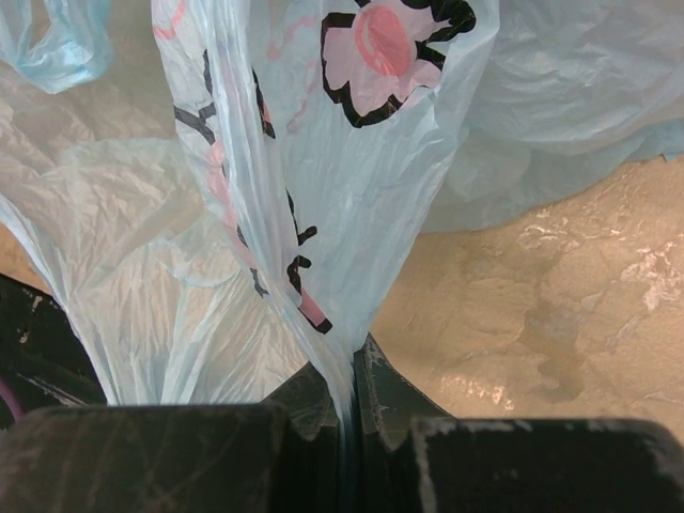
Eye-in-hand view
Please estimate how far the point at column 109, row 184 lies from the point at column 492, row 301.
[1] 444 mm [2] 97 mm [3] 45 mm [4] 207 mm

4

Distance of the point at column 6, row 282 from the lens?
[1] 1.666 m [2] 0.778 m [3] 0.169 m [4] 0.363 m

4

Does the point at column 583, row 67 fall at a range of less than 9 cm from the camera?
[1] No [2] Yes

1

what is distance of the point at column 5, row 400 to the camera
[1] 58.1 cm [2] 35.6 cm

2

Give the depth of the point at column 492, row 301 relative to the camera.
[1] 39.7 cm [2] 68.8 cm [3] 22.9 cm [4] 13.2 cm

3

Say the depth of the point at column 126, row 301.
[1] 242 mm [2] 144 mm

1

